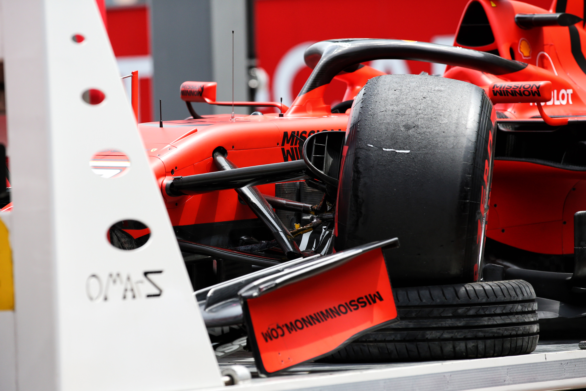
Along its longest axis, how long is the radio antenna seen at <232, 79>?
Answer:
0.28 meters.
